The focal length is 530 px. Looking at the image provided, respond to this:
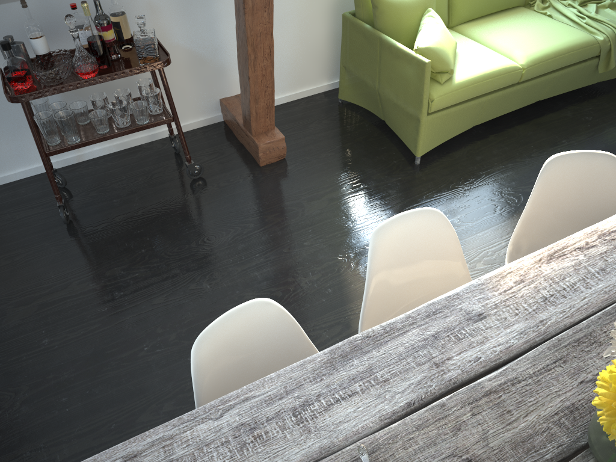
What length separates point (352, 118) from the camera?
351 cm

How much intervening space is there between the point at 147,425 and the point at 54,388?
17.1 inches

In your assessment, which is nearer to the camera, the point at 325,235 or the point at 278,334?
the point at 278,334

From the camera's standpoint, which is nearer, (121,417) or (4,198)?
(121,417)

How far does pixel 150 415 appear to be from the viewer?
199 centimetres

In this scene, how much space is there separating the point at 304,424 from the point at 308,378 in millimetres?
111

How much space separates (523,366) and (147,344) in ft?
5.13

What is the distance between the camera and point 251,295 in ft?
7.91

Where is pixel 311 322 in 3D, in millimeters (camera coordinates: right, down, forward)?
(14, 390, 2283)

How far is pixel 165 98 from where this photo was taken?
10.8 feet

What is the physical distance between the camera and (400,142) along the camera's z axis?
3279mm

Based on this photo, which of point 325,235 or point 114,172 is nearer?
point 325,235

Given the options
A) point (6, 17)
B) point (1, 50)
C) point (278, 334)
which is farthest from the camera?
point (6, 17)

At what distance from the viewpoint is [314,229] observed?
2.72 metres

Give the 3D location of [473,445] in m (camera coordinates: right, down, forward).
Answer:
(0.33, 0.43, 1.06)

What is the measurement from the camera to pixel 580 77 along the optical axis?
11.3 feet

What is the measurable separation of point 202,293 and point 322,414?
1406 millimetres

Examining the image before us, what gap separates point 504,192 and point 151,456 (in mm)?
2369

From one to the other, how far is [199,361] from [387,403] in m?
0.44

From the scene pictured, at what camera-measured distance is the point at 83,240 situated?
2.73 m

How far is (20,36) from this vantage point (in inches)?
107

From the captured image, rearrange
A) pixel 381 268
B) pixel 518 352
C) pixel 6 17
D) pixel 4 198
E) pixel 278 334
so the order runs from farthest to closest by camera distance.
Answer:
pixel 4 198
pixel 6 17
pixel 381 268
pixel 278 334
pixel 518 352

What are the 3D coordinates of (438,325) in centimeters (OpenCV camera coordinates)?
(31, 23, 128)
